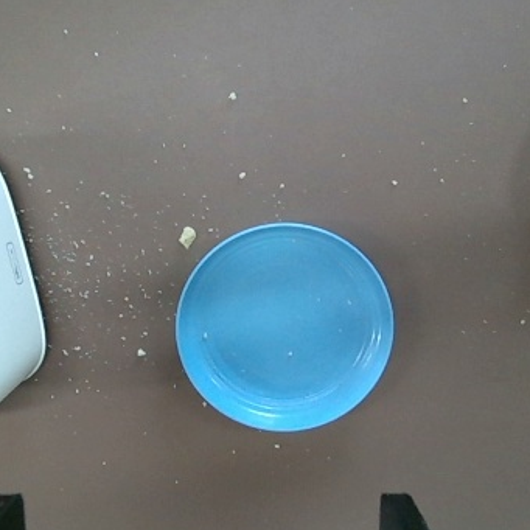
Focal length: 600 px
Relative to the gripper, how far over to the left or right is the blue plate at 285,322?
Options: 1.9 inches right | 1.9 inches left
1.9 inches right
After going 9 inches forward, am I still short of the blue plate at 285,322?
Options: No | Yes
Yes
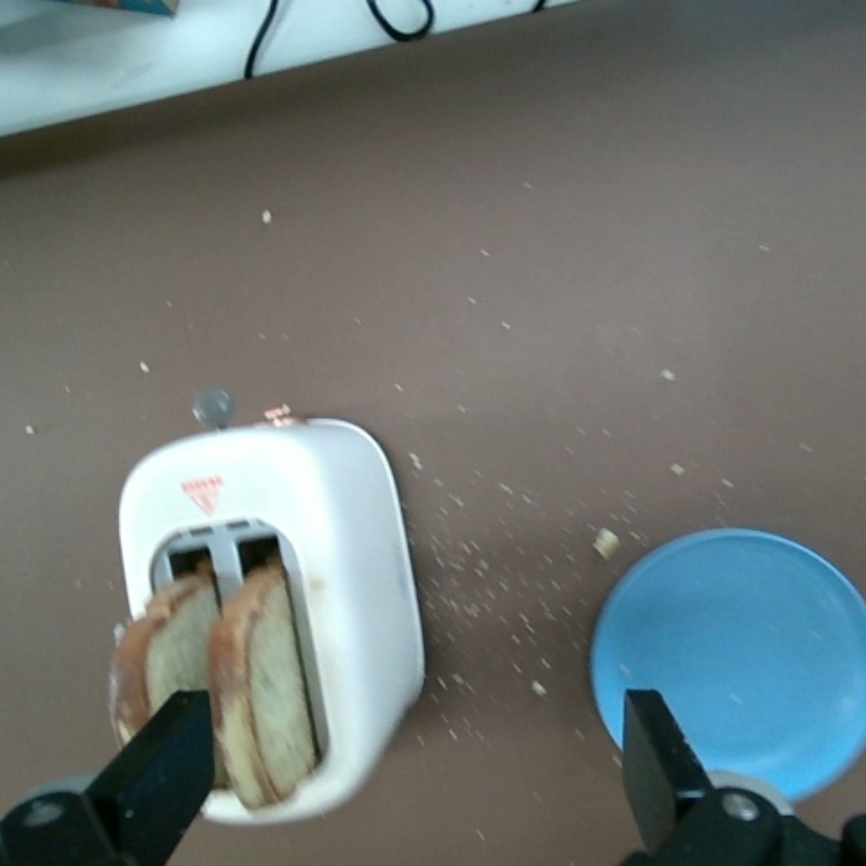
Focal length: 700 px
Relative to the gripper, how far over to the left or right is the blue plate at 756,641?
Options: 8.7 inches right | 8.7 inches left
8.7 inches right
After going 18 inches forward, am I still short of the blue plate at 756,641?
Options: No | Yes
No
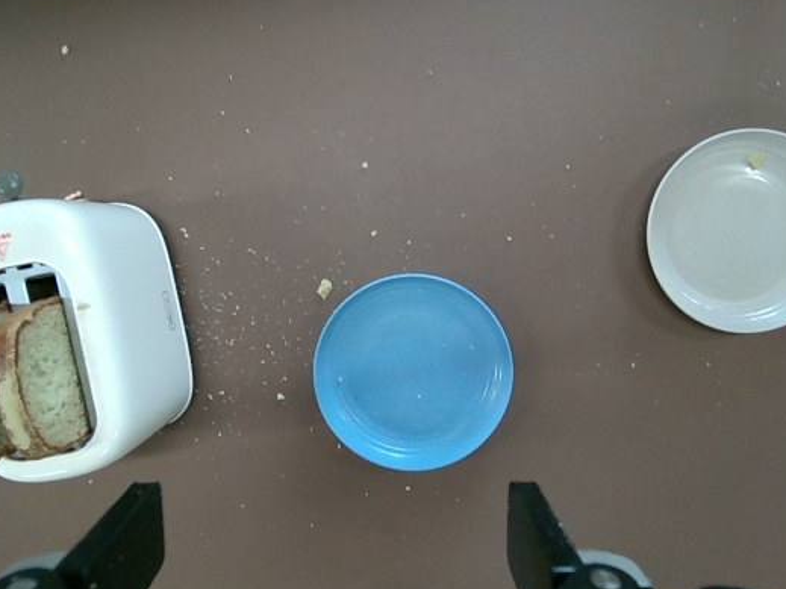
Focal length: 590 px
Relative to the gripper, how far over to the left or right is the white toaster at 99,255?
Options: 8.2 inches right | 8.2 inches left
8.2 inches left
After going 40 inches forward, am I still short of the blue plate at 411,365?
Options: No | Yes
No
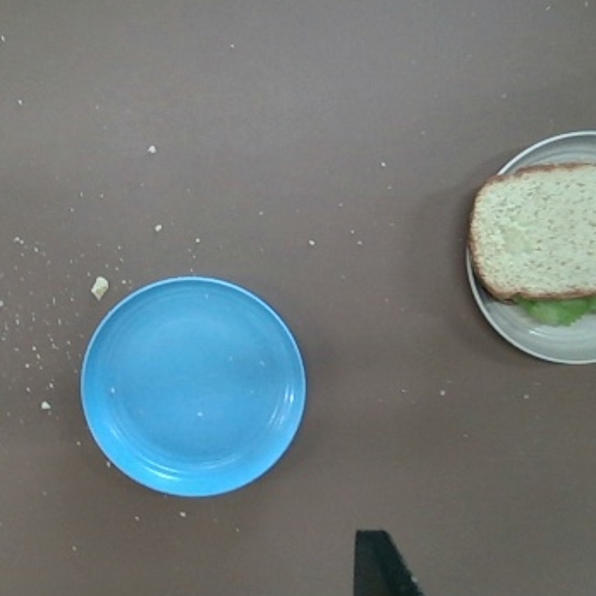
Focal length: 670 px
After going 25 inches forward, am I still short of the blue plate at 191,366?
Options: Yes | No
No
